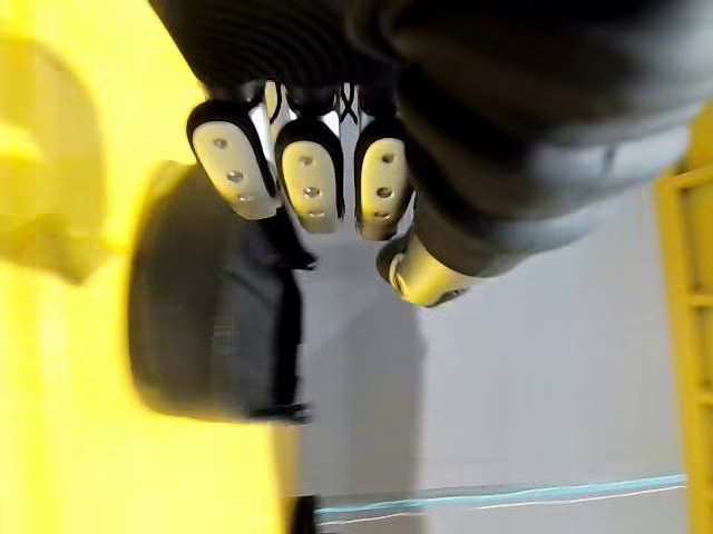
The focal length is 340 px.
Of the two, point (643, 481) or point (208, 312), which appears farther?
point (643, 481)

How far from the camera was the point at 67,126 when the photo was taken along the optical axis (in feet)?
0.349

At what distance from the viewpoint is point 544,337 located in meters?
0.851

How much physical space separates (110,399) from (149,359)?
0.027 metres

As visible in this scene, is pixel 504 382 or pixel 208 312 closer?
pixel 208 312

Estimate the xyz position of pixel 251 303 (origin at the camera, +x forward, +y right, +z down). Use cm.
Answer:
(28.9, -10.0, 2.3)

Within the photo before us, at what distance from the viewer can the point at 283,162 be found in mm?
86

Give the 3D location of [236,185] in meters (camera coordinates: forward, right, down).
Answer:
(0.093, -0.036, -0.025)

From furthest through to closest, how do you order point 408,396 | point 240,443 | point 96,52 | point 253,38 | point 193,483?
point 408,396 > point 240,443 > point 193,483 > point 96,52 > point 253,38

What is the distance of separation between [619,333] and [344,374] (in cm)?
72.8

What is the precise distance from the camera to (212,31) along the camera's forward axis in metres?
0.061

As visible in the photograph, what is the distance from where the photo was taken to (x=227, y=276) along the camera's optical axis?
0.535ft

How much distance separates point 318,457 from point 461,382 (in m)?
0.382

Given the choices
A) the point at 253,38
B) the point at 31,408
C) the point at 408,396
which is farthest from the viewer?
the point at 408,396

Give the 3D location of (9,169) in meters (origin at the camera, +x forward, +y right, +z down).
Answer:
(0.087, -0.094, -0.028)

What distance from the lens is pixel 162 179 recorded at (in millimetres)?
162

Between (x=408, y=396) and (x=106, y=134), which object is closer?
(x=106, y=134)

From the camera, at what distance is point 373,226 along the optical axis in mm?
108

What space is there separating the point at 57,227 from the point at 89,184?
22 millimetres

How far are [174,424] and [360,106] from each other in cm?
16.3

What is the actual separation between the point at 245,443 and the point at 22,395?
0.202 metres

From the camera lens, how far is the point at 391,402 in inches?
31.51

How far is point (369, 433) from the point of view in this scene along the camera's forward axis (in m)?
0.787
